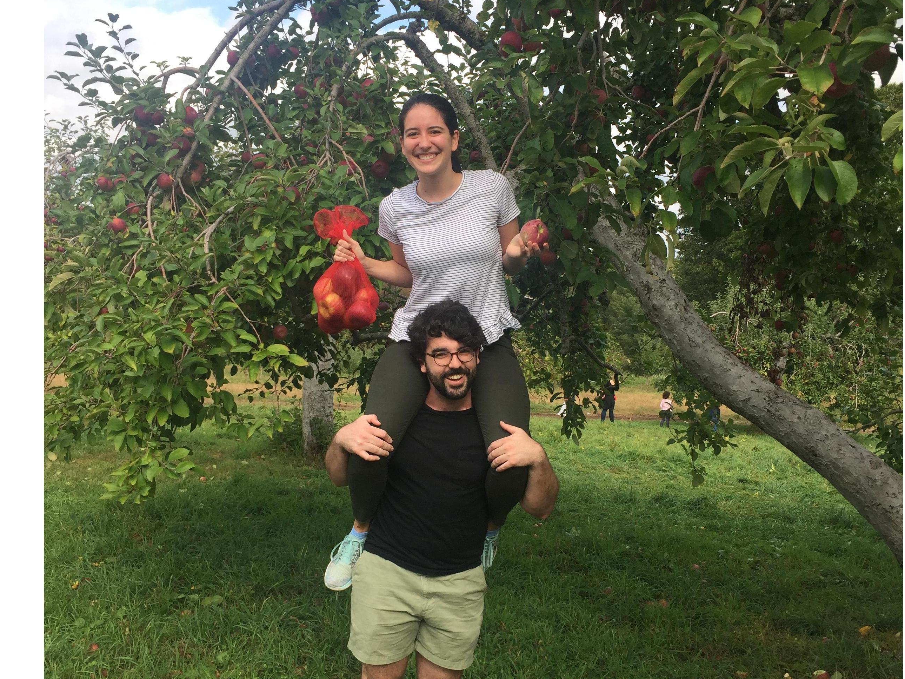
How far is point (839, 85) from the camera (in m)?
2.20
